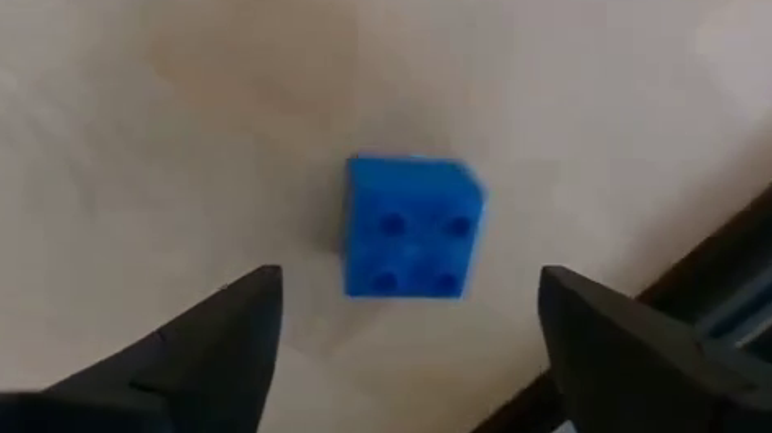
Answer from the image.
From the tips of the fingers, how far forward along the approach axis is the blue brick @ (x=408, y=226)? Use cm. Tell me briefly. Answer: 2.0 cm forward.
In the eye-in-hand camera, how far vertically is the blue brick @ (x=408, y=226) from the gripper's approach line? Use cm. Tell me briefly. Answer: Should be 0.4 cm up.
